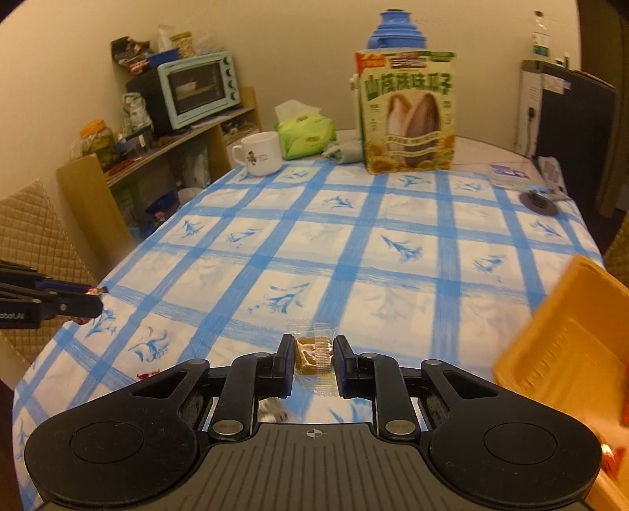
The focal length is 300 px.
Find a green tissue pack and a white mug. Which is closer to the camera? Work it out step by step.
Green tissue pack: pixel (305, 135), depth ≈ 63.7 cm
White mug: pixel (260, 153), depth ≈ 56.8 cm
Depths: 56.8 < 63.7
Closer: white mug
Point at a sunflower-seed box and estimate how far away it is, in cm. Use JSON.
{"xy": [408, 112], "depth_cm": 46.3}
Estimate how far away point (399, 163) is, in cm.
53.4
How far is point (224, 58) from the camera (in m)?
1.058
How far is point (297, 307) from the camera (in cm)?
31.1
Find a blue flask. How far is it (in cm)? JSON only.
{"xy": [394, 30], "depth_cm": 43.8}
